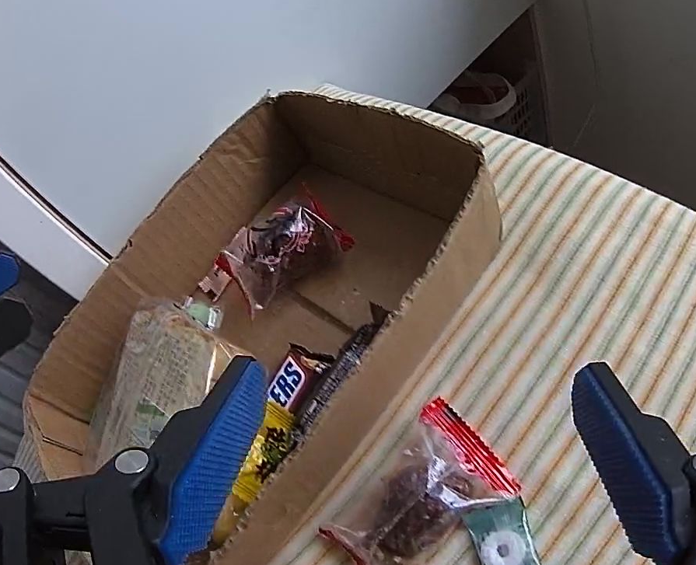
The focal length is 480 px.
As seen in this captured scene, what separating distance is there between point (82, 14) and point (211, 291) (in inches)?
8.08

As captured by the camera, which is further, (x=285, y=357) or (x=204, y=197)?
(x=204, y=197)

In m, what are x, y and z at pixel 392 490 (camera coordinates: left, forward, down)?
(-0.015, 0.178, 0.083)

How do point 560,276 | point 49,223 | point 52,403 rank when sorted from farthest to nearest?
point 49,223 → point 52,403 → point 560,276

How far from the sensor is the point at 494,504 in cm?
17.4

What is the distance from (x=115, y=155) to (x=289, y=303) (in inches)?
6.90

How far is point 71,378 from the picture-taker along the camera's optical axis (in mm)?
263

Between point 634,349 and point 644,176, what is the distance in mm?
615

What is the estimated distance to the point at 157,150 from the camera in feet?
1.089

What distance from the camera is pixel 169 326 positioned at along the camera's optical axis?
214 mm

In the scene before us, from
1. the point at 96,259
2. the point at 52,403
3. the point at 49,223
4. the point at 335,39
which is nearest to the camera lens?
the point at 52,403

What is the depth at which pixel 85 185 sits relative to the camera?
304mm

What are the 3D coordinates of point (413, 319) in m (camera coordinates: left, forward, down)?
(-0.025, 0.183, 0.014)

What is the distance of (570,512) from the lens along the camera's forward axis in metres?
0.163

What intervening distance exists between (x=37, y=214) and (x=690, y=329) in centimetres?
39.1

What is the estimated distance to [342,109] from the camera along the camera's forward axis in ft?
0.824

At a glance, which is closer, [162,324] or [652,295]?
[652,295]

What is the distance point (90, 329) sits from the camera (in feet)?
0.866

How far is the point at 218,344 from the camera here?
195mm

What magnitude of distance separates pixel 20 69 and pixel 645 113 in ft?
2.350

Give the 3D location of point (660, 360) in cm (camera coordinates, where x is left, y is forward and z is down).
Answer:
(-13.4, 17.5, 3.7)

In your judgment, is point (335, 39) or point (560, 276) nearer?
point (560, 276)

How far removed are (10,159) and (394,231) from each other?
0.260 meters
